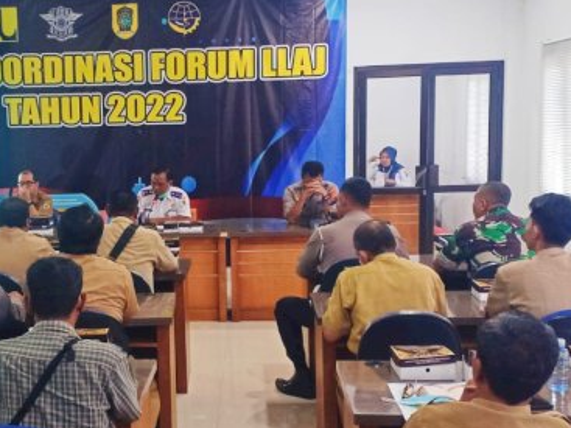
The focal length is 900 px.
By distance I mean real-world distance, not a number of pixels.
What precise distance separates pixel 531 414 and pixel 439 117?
7.16m

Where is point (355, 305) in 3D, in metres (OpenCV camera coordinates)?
(0.29, 0.38, 3.80)

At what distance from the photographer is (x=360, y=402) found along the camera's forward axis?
2783 mm

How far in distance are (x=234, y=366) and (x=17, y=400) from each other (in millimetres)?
3631

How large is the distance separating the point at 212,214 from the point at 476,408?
6.80 m

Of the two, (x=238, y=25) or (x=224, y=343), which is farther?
(x=238, y=25)

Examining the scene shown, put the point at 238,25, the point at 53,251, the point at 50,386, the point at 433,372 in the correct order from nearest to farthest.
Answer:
the point at 50,386
the point at 433,372
the point at 53,251
the point at 238,25

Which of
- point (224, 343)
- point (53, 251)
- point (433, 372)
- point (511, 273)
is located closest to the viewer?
point (433, 372)

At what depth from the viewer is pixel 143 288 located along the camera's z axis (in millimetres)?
4694

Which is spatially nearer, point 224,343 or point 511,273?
point 511,273

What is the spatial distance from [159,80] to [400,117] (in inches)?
93.6

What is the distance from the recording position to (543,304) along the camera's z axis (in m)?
3.75

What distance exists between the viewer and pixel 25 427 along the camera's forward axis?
7.42ft

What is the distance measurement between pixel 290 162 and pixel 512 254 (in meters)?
4.16

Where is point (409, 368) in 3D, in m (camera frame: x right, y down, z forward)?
(0.40, 0.50, 2.99)

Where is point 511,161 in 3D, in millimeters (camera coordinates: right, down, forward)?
(2131, -498, 8997)

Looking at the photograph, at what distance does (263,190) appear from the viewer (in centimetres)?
894

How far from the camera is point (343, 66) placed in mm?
8865

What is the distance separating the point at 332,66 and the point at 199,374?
4022 millimetres

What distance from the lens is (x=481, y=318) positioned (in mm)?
4100

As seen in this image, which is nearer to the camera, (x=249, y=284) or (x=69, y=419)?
(x=69, y=419)

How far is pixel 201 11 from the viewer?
8779mm

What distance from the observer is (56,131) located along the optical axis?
8.82 meters
